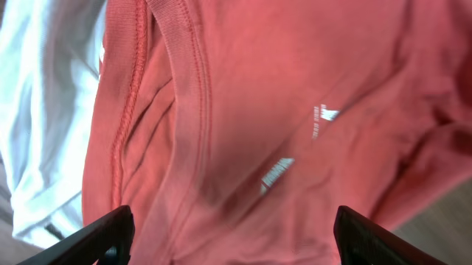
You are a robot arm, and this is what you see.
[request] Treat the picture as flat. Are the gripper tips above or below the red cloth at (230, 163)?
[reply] The gripper tips appear below the red cloth at (230, 163) in the picture.
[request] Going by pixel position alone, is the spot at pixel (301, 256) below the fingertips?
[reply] Yes.
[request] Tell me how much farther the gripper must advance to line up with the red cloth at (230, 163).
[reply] 56 mm or so.
